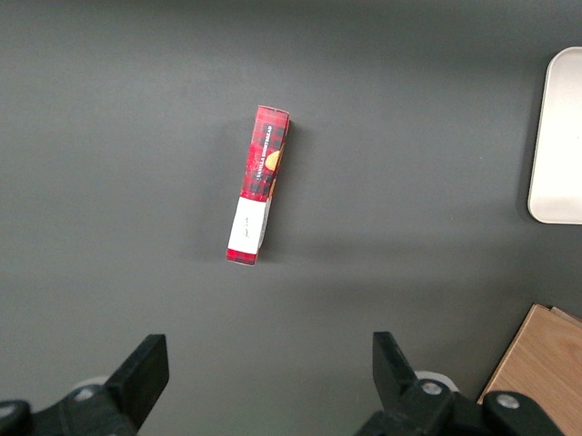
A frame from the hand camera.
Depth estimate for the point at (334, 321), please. ~58.7 centimetres
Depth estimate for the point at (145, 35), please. ~49.9 centimetres
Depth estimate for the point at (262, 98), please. ~51.7 centimetres
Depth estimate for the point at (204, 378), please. ~60.3 centimetres
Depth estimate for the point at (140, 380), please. ~11.6 centimetres
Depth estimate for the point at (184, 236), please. ~55.5 centimetres
